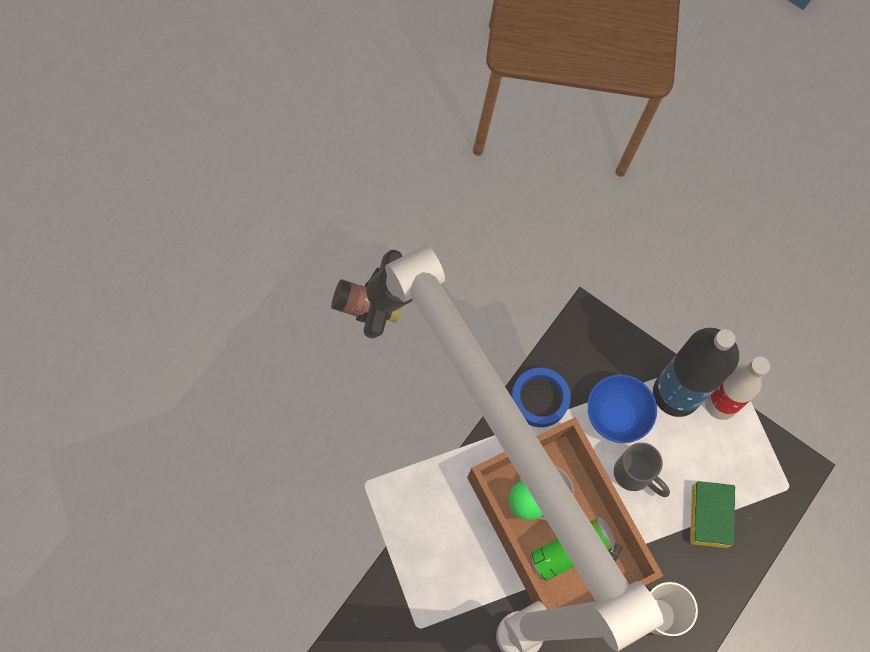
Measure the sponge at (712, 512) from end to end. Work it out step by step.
Physical size ≈ 10.8 cm
Opposite edges: (712, 545), (713, 482)
Size in pixels = √((713 - 712)² + (545 - 482)²) = 63 px
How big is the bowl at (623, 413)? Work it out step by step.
Physical size ≈ 11.9 cm
Opposite edges: (611, 375), (632, 441)
Size in pixels = √((632 - 611)² + (441 - 375)²) = 69 px
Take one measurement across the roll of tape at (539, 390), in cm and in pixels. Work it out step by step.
Physical size ≈ 10.1 cm
Opposite edges: (527, 371), (558, 420)
Size in pixels = √((558 - 527)² + (420 - 371)²) = 58 px
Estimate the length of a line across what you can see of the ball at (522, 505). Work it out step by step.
Physical size ≈ 5.9 cm
Opposite edges: (512, 488), (531, 519)
Size in pixels = √((531 - 512)² + (519 - 488)²) = 36 px
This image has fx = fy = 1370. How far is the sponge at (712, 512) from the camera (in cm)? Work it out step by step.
Distance from the camera = focal length × physical size / size in pixels = 1370 × 10.8 / 63 = 234.9 cm
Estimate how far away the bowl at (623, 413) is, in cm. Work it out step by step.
Distance from the camera = focal length × physical size / size in pixels = 1370 × 11.9 / 69 = 236.3 cm
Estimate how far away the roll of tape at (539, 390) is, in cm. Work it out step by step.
Distance from the camera = focal length × physical size / size in pixels = 1370 × 10.1 / 58 = 238.6 cm
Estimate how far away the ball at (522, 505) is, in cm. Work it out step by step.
Distance from the camera = focal length × physical size / size in pixels = 1370 × 5.9 / 36 = 224.5 cm
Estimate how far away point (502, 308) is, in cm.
345.8
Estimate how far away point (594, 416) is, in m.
2.387
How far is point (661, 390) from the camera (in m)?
2.366
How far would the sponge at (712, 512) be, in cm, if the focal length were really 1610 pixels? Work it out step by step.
Distance from the camera = focal length × physical size / size in pixels = 1610 × 10.8 / 63 = 276.0 cm
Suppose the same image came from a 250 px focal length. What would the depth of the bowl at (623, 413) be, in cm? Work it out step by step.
Distance from the camera = focal length × physical size / size in pixels = 250 × 11.9 / 69 = 43.1 cm
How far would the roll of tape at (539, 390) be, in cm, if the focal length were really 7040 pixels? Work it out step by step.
Distance from the camera = focal length × physical size / size in pixels = 7040 × 10.1 / 58 = 1225.9 cm
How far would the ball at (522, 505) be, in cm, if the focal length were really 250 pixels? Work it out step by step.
Distance from the camera = focal length × physical size / size in pixels = 250 × 5.9 / 36 = 41.0 cm
